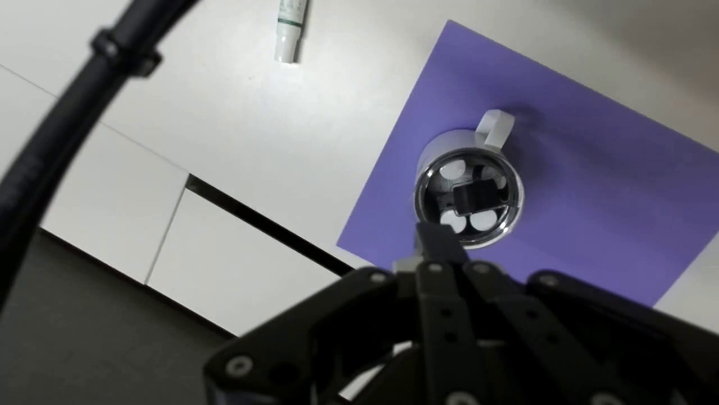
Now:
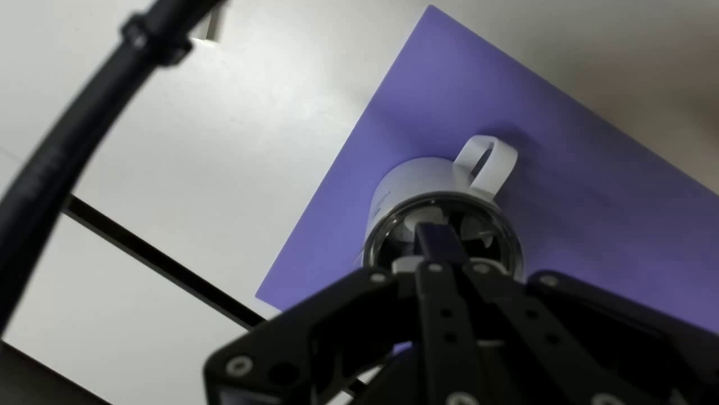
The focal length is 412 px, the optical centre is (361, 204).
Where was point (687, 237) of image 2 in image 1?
[668, 173]
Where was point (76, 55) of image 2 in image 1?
[204, 83]
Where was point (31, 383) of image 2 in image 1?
[179, 323]
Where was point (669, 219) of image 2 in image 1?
[651, 160]
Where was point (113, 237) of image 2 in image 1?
[232, 210]
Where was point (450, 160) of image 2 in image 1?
[473, 130]
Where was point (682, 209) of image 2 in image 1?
[661, 151]
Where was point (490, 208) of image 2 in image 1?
[497, 157]
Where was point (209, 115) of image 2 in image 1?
[296, 115]
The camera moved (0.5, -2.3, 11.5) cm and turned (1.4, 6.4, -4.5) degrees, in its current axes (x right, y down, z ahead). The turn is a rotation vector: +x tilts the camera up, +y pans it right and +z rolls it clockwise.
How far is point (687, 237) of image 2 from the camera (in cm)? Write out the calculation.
Same point in image 1: (668, 173)
Lens distortion: small
Without the rotation = (668, 173) rotated by (-1.4, -6.4, 4.5) degrees = (602, 206)
Shift in x = 602 - 687 = -85 px
Pixels from centre = 602 - 361 = 241 px
Depth = (focal length * move right - pixels from centre * move ahead) / shift = (412 * 0.5 - 241 * 11.5) / (-85) = (206 - 2771.5) / (-85) = -2565.5 / (-85) = 30.2 cm
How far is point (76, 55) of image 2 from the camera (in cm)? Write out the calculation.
Same point in image 1: (204, 83)
Lens distortion: small
Without the rotation = (204, 83) rotated by (-1.4, -6.4, 4.5) degrees = (160, 74)
Shift in x = 160 - 76 = 84 px
Pixels from centre = 160 - 361 = -201 px
Depth = (focal length * move right - pixels from centre * move ahead) / shift = (412 * 0.5 - (-201) * 11.5) / 84 = (206 - (-2311.5)) / 84 = 2517.5 / 84 = 30.0 cm
